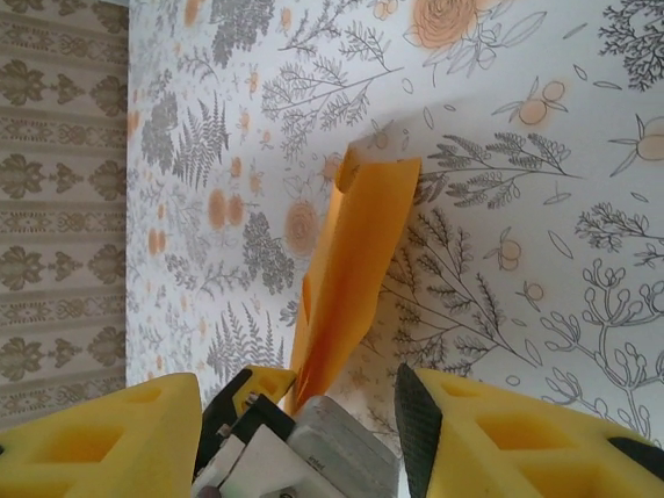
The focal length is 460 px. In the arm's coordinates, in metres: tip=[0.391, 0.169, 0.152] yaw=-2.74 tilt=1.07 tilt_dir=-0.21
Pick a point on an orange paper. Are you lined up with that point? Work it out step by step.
Orange paper: at (370, 193)
Going straight down, the gripper lands at: (602, 326)
Offset right in the image ~ -0.099 m
Offset up in the image ~ 0.063 m
Image right, in the arm's axes = (cos(yaw), sin(yaw)) = (cos(-2.74), sin(-2.74)) = (-0.920, -0.391)
Image up, in the arm's axes = (-sin(yaw), cos(yaw)) = (0.391, -0.920)
Move = offset right * image right + offset up * image up = -0.099 * (-0.920, -0.391) + 0.063 * (0.391, -0.920) = (0.116, -0.019) m
Target = tip + move = (0.391, 0.169) + (0.116, -0.019) = (0.507, 0.150) m
Length of the move = sqrt(0.116**2 + (-0.019)**2) = 0.118 m
Lined up (within 0.02 m)? 0.118 >= 0.02, so no
